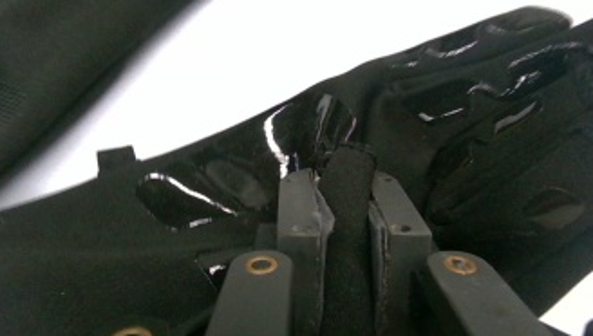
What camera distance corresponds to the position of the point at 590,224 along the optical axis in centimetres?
9.0

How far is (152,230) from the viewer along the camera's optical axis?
8.8cm

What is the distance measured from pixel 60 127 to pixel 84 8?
4.2 centimetres

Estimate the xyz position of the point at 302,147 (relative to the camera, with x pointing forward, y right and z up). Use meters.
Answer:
(0.105, 0.002, 0.005)

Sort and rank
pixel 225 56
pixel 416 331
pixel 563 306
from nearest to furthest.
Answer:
pixel 416 331 < pixel 563 306 < pixel 225 56

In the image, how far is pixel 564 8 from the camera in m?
0.172

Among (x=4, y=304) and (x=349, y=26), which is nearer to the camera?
(x=4, y=304)

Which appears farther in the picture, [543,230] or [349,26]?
[349,26]

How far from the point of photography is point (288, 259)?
7.0 centimetres

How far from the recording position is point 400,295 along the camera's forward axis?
0.073 metres

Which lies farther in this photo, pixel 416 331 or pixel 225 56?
pixel 225 56

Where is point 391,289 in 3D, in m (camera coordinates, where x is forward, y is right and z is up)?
(0.074, 0.018, -0.023)

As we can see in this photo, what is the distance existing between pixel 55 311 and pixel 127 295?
1.4 centimetres

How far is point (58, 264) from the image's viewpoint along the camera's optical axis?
0.270ft

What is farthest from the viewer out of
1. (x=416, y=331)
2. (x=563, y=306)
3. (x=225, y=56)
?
(x=225, y=56)

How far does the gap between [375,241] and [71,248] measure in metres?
0.065

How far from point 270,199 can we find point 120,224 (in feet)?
0.114

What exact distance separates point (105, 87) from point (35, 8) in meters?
0.031

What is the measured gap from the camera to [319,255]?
0.075 m

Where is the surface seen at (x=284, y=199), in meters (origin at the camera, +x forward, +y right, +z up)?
(0.087, -0.003, -0.007)

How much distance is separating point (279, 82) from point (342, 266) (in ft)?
0.299

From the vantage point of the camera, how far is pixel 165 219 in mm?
91

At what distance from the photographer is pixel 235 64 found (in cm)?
15.5
